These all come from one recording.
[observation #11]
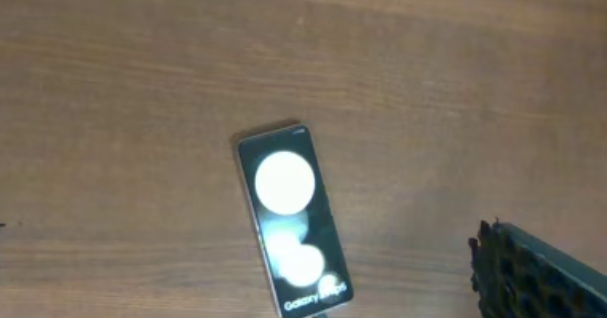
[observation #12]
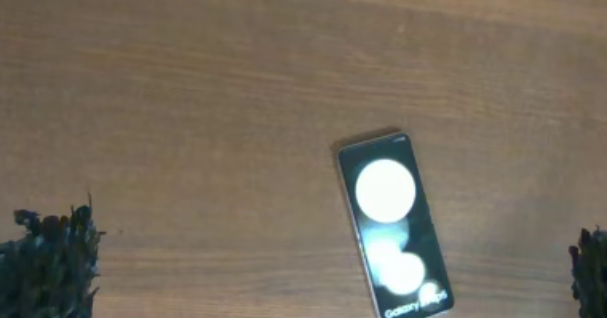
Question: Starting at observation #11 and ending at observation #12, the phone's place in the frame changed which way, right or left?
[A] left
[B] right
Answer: [B]

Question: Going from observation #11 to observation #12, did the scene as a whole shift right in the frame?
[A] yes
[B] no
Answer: [A]

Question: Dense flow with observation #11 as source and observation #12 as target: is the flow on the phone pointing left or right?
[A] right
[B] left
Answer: [A]

